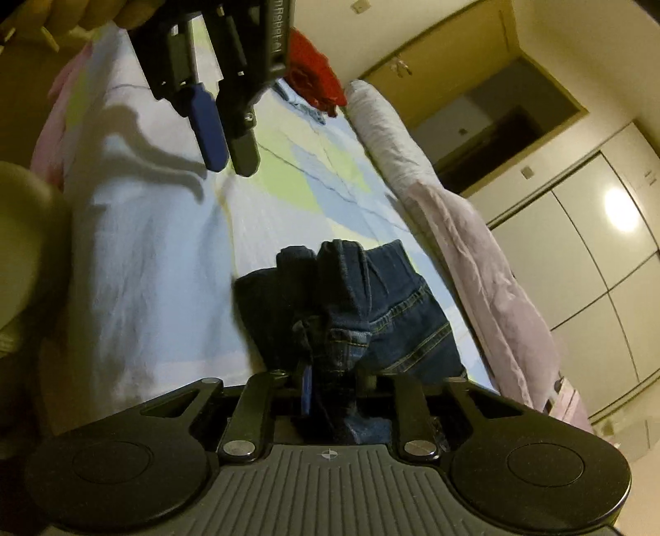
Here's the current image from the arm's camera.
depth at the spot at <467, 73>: 1977 mm
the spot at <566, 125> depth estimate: 1638 mm
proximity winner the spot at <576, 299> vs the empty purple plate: Not in this picture
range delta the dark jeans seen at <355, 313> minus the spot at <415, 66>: -1652 mm
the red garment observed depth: 554 mm
